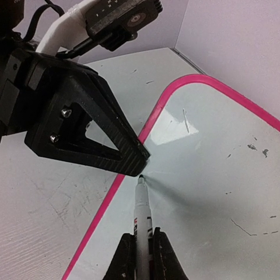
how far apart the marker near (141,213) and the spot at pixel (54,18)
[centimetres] 51.5 cm.
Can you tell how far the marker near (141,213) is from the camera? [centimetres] 10.3 cm.
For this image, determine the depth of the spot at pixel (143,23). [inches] 5.2 in.
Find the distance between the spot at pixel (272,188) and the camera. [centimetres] 10.5 cm.
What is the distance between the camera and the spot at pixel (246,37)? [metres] 0.465 m.
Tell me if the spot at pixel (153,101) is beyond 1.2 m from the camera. No.
